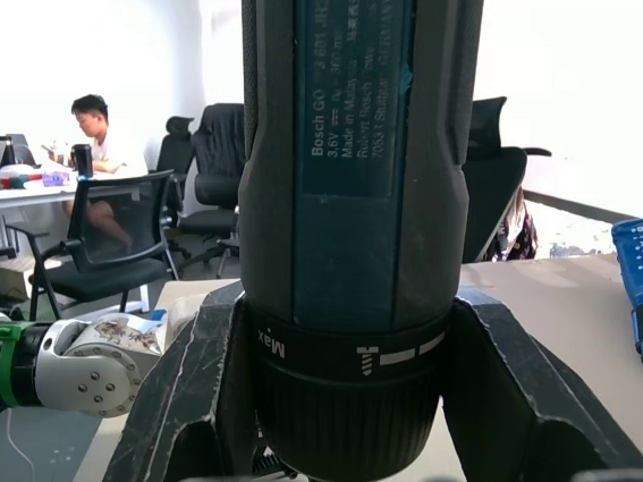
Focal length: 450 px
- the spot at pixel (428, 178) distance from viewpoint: 2.5 in
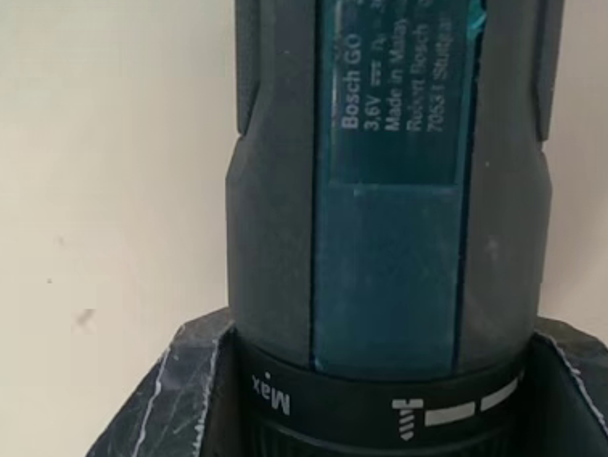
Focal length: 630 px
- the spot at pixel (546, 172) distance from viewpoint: 2.7 in
